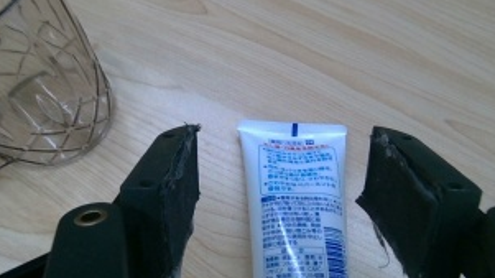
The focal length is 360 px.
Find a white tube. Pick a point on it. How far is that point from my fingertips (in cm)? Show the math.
Where the fingertips would meet: at (282, 168), depth ≈ 11.2 cm
White tube: at (303, 222), depth ≈ 15.9 cm
Forward = object depth - fingertip depth = 15.9 - 11.2 = 4.7 cm
Right of the fingertips ≈ 1.3 cm
Down from the fingertips ≈ 2.8 cm
Distance = sqrt(forward^2 + right^2 + down^2) = sqrt(4.7^2 + 1.3^2 + 2.8^2) = 5.6 cm
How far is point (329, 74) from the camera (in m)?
0.230
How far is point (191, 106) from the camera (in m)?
0.216
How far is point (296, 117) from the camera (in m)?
0.217
